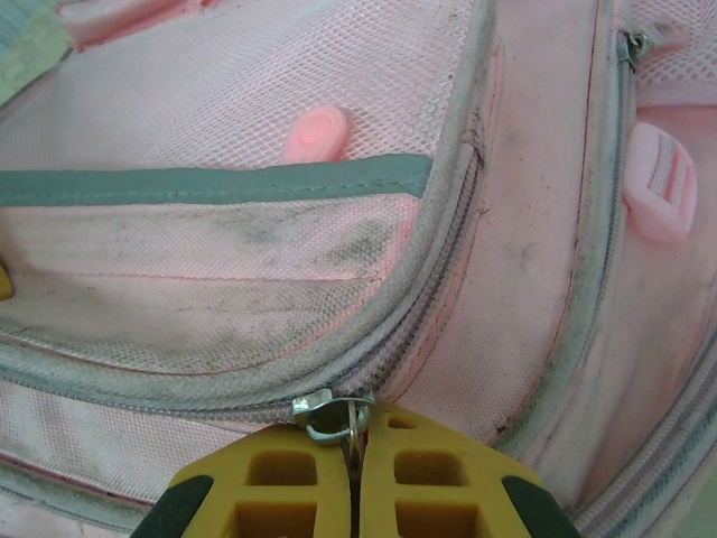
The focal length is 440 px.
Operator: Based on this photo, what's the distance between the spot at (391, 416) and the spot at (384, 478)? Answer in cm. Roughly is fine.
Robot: 2
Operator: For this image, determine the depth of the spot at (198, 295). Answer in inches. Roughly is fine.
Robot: 4
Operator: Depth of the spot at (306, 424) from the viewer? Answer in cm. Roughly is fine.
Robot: 8
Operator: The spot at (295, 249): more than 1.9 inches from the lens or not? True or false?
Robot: true
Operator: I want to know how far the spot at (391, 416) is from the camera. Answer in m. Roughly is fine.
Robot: 0.08
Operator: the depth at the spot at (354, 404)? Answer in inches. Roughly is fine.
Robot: 3
